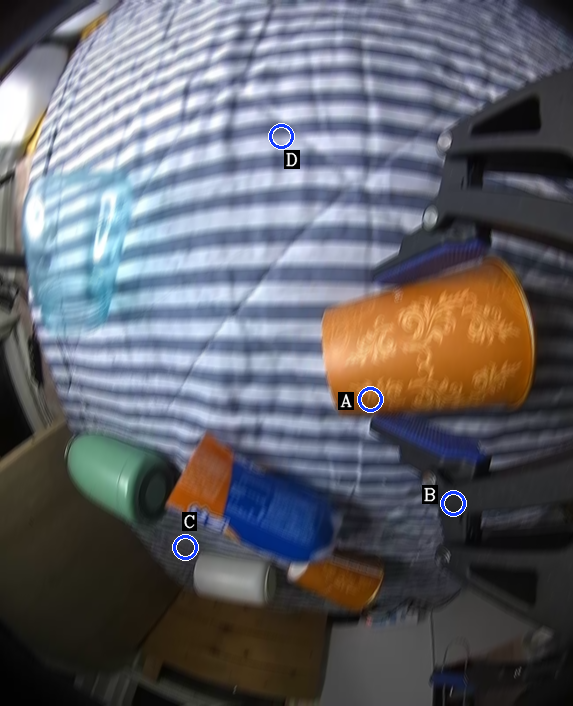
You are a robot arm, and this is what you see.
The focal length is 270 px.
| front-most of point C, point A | point A |
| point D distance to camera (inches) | 4 |
